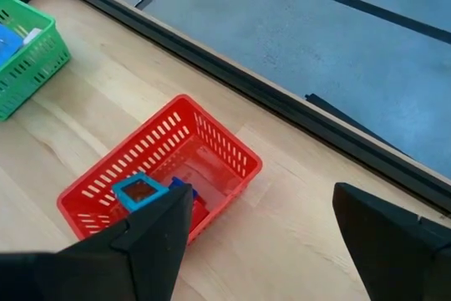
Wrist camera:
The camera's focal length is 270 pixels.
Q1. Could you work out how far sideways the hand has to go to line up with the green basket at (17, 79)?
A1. Probably 28.8cm to the left.

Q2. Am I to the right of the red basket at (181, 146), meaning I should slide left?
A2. yes

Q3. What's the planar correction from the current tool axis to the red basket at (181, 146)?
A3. Shift 7.8cm to the left and 4.9cm down.

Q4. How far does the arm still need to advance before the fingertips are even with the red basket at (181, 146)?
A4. About 19.0cm.

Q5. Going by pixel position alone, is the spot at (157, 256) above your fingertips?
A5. No.

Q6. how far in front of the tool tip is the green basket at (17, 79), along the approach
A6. Around 24.4cm to go.

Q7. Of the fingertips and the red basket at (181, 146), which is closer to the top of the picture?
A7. The red basket at (181, 146) is nearer the top of the picture than the fingertips.

